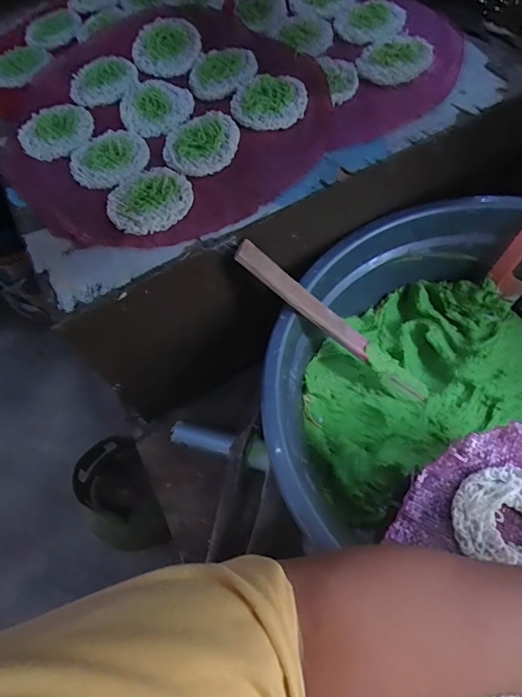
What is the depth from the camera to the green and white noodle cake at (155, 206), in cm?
42.7
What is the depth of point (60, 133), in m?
0.485
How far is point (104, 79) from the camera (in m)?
0.513
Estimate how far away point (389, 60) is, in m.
0.480
